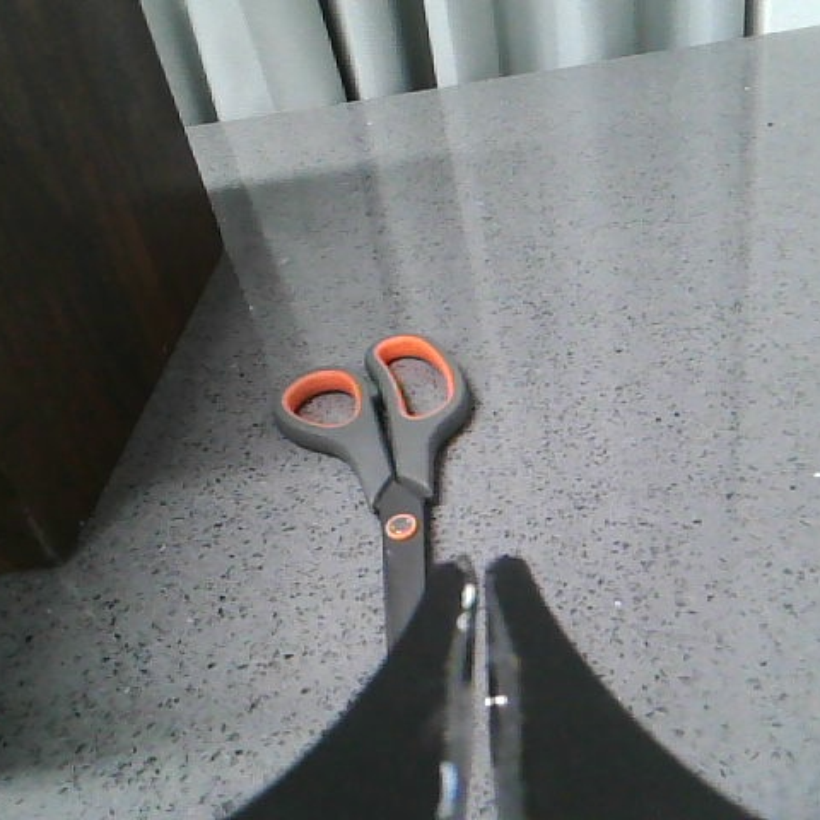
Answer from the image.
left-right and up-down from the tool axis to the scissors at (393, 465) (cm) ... left by 2.9; down by 6.2
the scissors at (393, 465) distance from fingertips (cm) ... 19.2
